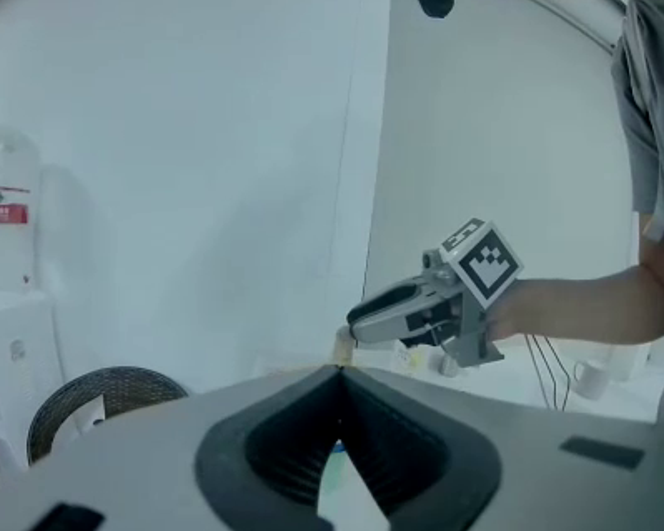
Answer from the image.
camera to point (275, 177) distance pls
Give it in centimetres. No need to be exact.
60cm
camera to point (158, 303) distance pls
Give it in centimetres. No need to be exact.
63cm
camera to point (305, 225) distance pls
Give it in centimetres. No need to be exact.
61cm
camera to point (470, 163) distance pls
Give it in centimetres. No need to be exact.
75cm
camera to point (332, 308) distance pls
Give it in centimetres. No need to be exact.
63cm
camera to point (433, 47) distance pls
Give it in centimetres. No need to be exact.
70cm
